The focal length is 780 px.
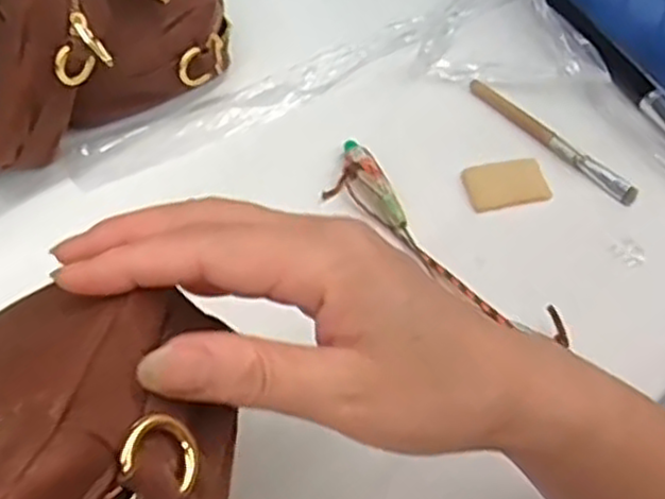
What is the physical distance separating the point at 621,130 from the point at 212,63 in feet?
0.824

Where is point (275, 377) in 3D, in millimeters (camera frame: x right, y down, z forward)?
(-16, 36, 223)

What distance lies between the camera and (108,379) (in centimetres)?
20.7

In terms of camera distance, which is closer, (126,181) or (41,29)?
(41,29)

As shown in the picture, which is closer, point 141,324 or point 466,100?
point 141,324

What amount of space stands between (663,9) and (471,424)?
35.8 cm

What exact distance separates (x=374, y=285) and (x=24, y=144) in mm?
276

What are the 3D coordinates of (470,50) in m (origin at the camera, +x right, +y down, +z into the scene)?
(0.099, -0.143, 0.557)

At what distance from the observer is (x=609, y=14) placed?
549 millimetres

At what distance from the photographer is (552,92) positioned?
1.634ft

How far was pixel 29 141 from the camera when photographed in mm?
428

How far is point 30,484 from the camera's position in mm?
179

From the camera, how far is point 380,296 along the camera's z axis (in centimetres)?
22.5

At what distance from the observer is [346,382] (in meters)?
0.227

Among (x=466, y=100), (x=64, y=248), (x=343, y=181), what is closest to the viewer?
(x=64, y=248)

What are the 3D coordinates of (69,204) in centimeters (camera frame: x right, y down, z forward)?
(-15.0, -2.6, 45.7)

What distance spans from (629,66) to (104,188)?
13.45 inches

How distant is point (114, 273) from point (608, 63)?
391 millimetres

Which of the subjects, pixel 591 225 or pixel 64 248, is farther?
pixel 591 225

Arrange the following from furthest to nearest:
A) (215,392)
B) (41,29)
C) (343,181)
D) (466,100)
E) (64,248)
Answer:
(466,100)
(343,181)
(41,29)
(64,248)
(215,392)

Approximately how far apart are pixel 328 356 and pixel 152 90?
11.62 inches

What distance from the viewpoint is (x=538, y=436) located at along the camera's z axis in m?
0.240

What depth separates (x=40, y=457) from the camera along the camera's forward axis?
18.4 cm
